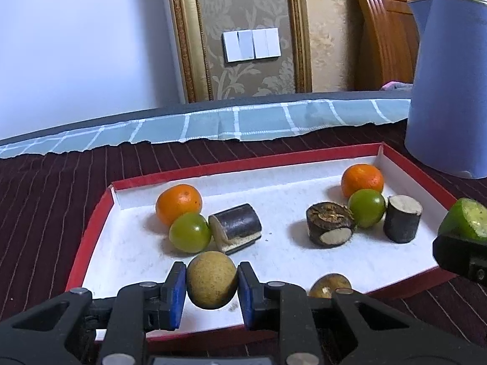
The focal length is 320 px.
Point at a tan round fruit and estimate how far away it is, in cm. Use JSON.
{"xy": [210, 271], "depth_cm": 14.1}
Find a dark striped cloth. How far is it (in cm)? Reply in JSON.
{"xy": [1, 251], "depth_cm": 29.6}
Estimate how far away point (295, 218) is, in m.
0.285
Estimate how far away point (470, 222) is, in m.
0.111
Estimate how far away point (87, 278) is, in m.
0.223
